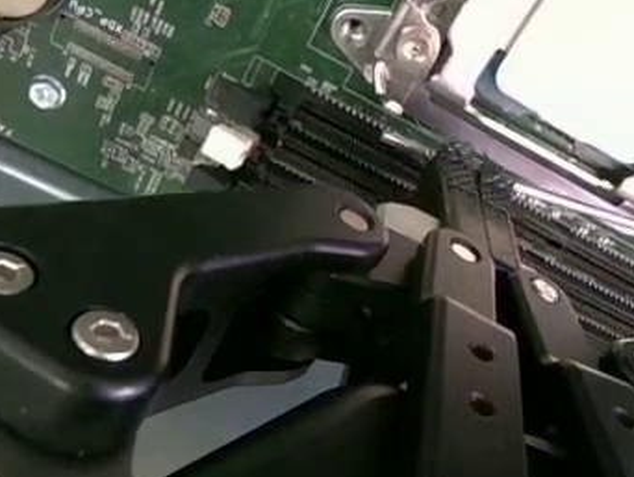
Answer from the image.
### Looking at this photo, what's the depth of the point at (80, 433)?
~7.2 cm.

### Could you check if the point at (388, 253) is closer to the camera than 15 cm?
Yes.

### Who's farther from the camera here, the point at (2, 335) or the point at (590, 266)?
The point at (590, 266).

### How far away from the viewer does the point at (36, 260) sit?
~8.0 cm.

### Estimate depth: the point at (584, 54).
~14.2 cm.

